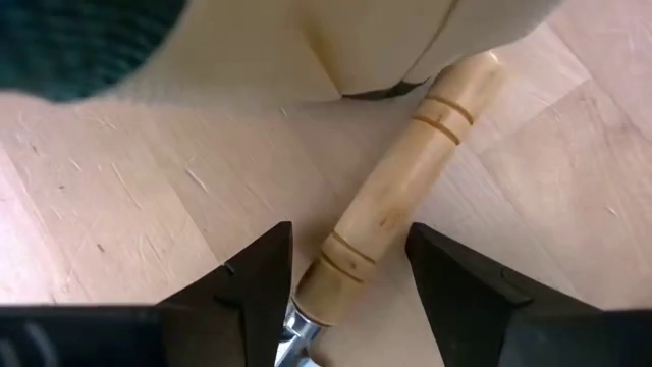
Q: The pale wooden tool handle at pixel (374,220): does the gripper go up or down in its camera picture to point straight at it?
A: From the wrist cam's viewpoint, getting the tool on the pale wooden tool handle at pixel (374,220) means going up.
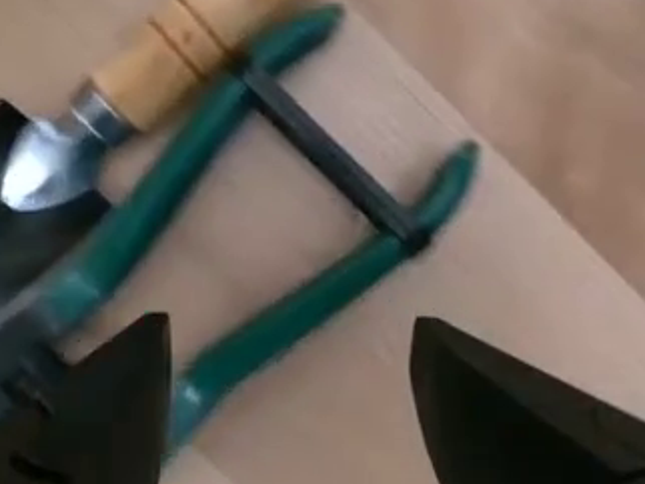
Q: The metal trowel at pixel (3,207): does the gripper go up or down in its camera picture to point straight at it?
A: From the wrist cam's viewpoint, getting the tool on the metal trowel at pixel (3,207) means going up.
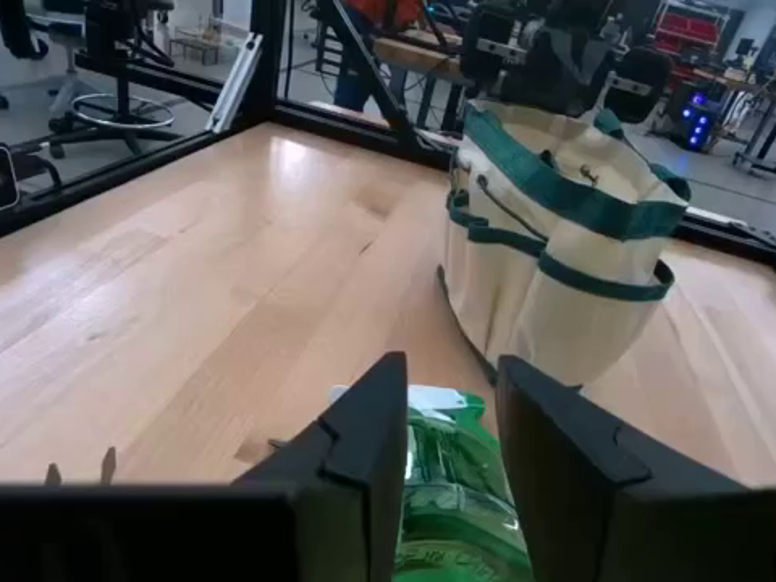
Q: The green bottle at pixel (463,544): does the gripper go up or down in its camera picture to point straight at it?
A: From the wrist cam's viewpoint, getting the tool on the green bottle at pixel (463,544) means going down.
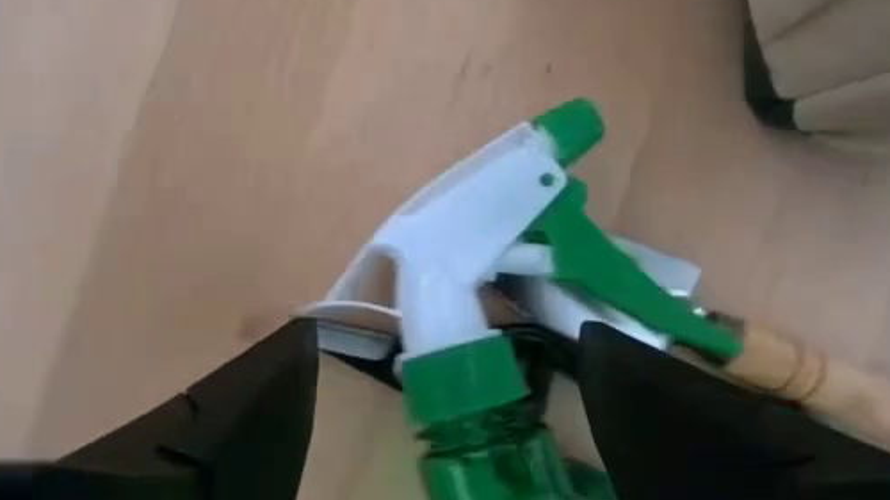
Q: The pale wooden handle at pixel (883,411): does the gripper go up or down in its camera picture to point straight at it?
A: From the wrist cam's viewpoint, getting the tool on the pale wooden handle at pixel (883,411) means going down.
